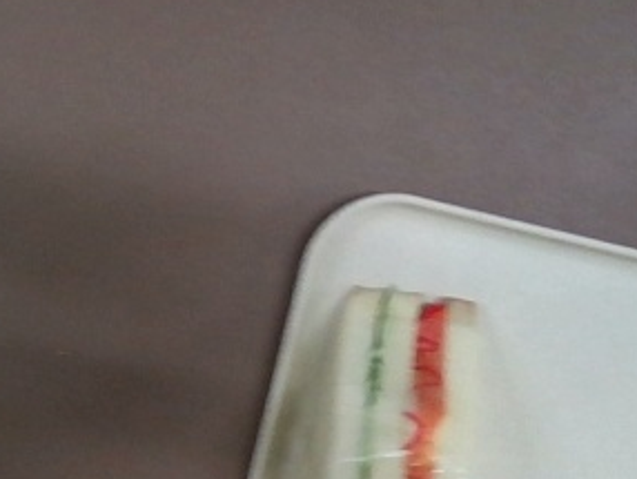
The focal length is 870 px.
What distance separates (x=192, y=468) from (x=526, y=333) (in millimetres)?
147

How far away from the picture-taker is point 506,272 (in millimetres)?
347

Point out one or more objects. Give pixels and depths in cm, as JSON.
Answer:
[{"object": "sandwich", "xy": [381, 475], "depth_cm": 26.9}]

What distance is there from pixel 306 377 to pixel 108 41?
0.15 m

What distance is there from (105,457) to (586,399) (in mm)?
199

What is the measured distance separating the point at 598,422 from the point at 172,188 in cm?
19.4

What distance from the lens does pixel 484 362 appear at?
350 mm

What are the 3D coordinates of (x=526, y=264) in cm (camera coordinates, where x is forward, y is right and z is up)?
(34.7, 8.0, -1.0)

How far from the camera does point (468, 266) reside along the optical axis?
0.35 metres

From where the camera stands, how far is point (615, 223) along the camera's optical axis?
348 mm

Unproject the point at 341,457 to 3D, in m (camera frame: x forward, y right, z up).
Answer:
(0.271, 0.007, -0.069)

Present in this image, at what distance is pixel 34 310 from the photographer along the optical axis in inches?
13.60

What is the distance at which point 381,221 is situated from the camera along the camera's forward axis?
34.3cm

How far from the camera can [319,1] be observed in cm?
33.7

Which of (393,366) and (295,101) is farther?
(295,101)

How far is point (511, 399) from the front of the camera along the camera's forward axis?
1.153 feet

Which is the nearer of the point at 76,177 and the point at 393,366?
the point at 393,366
